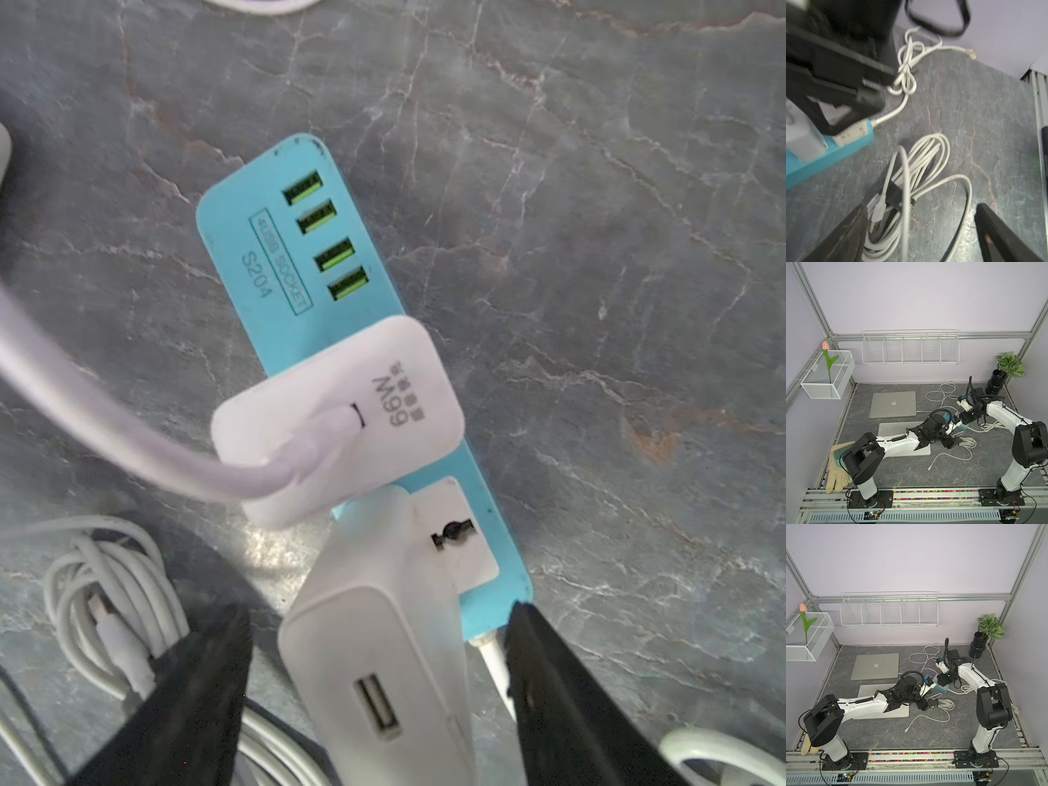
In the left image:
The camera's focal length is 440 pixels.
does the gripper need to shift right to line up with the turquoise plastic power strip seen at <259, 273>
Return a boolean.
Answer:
false
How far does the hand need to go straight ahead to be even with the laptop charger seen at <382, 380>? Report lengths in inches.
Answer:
About 1.2 in along the axis.
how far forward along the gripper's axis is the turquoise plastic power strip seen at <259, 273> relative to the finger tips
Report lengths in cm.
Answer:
Close to 7.7 cm.
